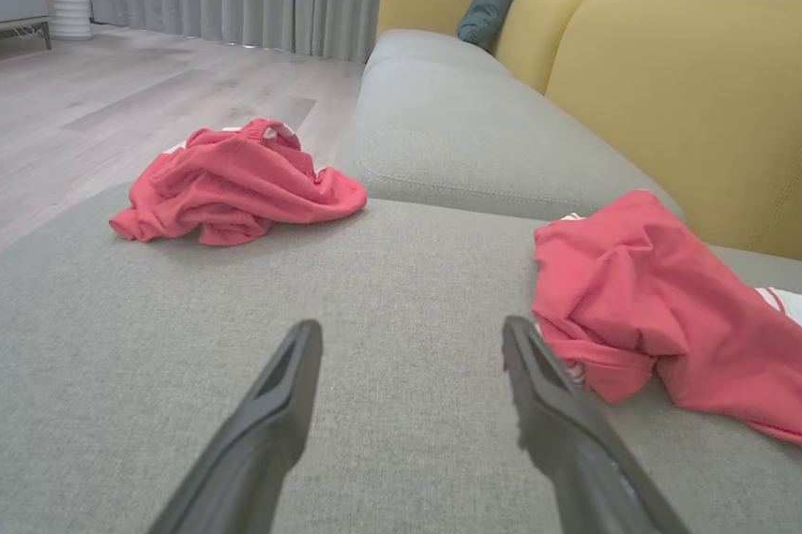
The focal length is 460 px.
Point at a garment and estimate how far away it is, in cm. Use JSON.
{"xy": [644, 306], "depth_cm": 24.6}
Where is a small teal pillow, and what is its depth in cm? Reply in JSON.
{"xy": [481, 22], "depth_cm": 219.6}
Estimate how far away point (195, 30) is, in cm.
333.3
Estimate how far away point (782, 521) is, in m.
0.216
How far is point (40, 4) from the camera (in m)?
2.261
